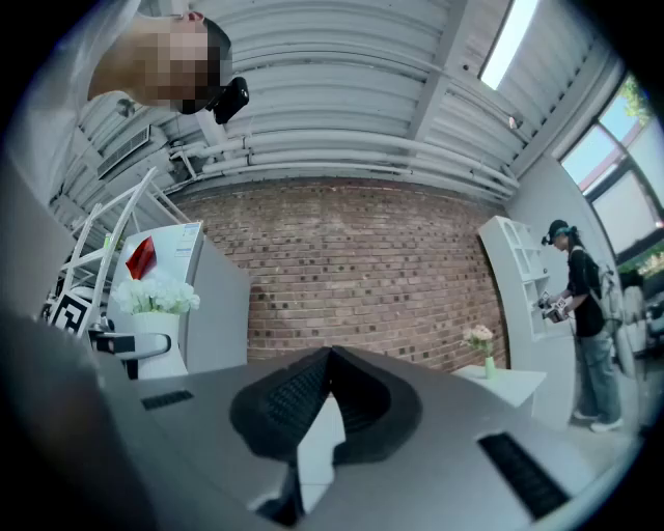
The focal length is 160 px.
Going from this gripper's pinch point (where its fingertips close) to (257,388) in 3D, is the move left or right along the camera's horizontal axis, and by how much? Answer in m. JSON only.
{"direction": "left", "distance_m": 0.024}

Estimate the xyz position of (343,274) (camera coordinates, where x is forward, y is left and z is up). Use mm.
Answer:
(1077, -71, -62)

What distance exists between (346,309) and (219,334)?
28.17 inches

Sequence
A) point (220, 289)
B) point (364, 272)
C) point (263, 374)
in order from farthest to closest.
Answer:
point (364, 272)
point (220, 289)
point (263, 374)

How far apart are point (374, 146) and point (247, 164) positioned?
1178mm

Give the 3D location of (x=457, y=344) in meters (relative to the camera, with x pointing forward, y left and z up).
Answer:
(0.919, -0.920, -0.594)

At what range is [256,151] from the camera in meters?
1.165

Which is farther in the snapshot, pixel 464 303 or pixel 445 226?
pixel 445 226

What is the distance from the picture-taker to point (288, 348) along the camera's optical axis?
0.869m

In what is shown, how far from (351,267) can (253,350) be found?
2.776 feet

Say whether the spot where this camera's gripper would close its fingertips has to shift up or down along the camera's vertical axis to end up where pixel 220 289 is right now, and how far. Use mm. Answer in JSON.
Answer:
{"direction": "down", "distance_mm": 54}

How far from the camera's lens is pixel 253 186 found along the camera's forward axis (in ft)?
4.466

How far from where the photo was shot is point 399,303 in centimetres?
102.3

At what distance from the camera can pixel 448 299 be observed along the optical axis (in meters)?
1.055

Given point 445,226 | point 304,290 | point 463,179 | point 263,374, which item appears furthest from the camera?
point 463,179

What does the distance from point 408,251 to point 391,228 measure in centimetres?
23.9

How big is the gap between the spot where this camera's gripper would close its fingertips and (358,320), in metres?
0.924

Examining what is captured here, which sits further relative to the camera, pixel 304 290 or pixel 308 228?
pixel 308 228

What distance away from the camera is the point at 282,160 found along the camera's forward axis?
1193 mm

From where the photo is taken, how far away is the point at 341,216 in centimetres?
127.0

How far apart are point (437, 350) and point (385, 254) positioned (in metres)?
0.795

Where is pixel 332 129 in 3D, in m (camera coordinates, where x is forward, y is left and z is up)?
(1.277, 0.012, 1.363)

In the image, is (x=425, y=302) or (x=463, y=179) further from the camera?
(x=463, y=179)

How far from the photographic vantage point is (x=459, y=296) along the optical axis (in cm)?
107.0

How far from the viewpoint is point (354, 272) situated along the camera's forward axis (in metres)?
1.088

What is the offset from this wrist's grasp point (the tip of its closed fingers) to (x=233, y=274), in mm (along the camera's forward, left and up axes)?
(618, 503, 7)

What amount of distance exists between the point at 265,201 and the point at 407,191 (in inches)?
56.13
